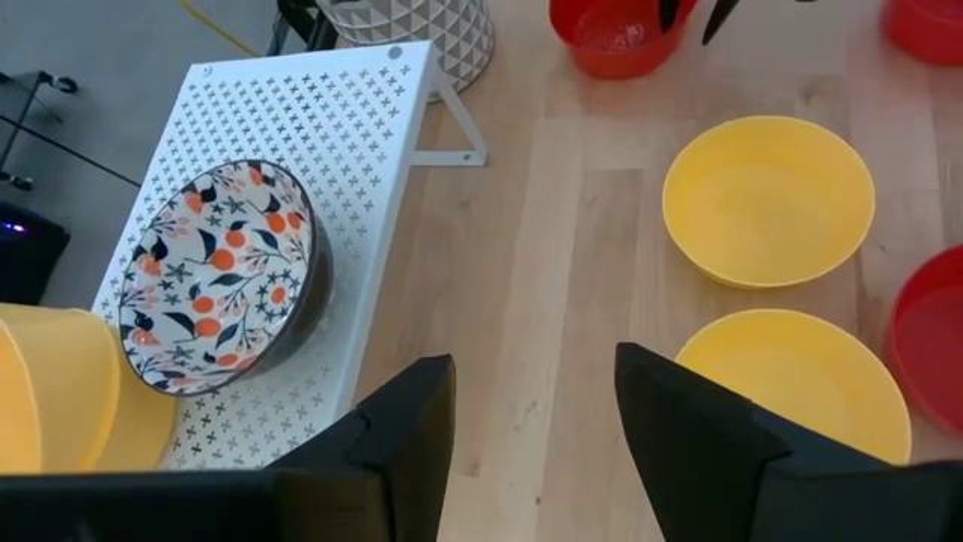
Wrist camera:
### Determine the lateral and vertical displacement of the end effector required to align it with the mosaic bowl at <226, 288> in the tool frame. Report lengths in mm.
Left 158 millimeters, down 45 millimeters

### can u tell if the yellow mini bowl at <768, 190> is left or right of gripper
Right

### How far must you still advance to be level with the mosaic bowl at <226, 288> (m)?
Approx. 0.160 meters

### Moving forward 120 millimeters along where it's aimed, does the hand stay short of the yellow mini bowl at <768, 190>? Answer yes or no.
Yes

